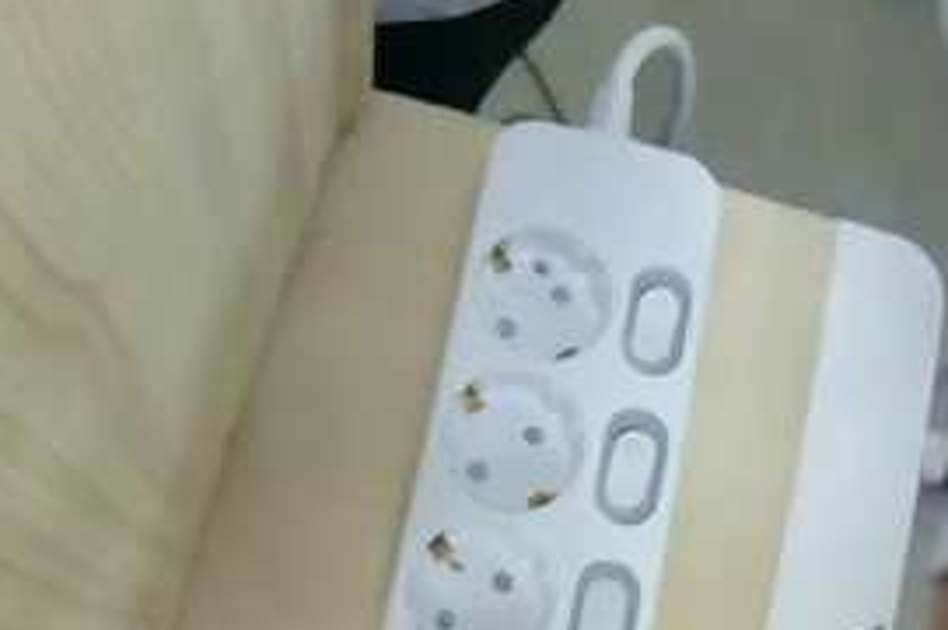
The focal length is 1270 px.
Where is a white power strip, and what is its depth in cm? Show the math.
Position in the image: (529, 565)
Edges: (431, 422), (678, 471)
Size in pixels = √((678 − 431)² + (471 − 422)²) = 252 px
Actual size ≈ 6.7 cm
Distance = focal length × actual size / size in pixels = 1270 × 6.7 / 252 = 33.8 cm
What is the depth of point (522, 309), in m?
0.345
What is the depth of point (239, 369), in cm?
33.5
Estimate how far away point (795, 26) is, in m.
1.523
